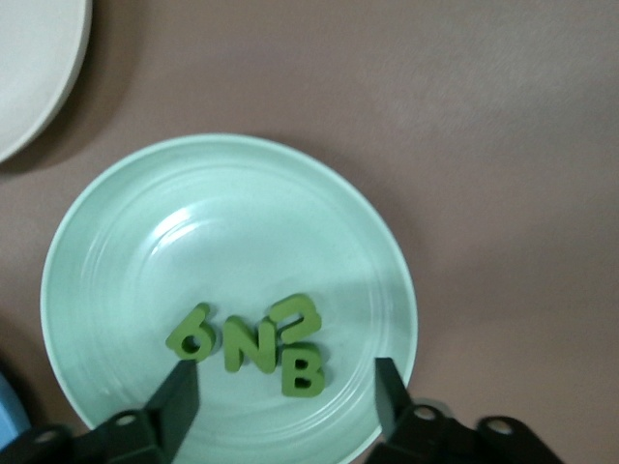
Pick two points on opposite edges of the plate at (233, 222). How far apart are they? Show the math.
Real size ≈ 19.5 cm
Edges: (42, 299), (414, 299)
Size in pixels = 414 - 42 = 372 px
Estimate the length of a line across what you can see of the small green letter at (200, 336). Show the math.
Real size ≈ 2.3 cm
Edges: (183, 321), (212, 348)
Size in pixels = √((212 - 183)² + (348 - 321)²) = 40 px
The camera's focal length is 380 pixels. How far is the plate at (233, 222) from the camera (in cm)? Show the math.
Distance from the camera = focal length · real size / size in pixels = 380 · 19.5 / 372 = 19.9 cm
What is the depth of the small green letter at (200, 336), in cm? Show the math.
Distance from the camera = focal length · real size / size in pixels = 380 · 2.3 / 40 = 21.8 cm
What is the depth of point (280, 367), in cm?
22.1
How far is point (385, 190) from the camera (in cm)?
20.3
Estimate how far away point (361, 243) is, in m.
0.20
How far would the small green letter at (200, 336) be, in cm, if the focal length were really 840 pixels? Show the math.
Distance from the camera = focal length · real size / size in pixels = 840 · 2.3 / 40 = 48.3 cm
